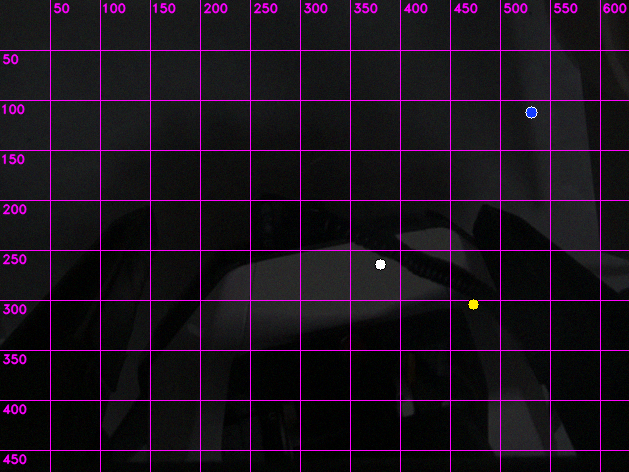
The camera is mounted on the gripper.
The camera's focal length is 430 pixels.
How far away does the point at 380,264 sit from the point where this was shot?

Looking through the camera, the point at 380,264 is about 439 mm away.

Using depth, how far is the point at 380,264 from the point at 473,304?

The distance from the point at 380,264 to the point at 473,304 is 127 mm.

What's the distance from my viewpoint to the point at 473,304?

From where the picture was taken, the point at 473,304 is about 483 mm away.

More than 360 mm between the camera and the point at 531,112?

yes

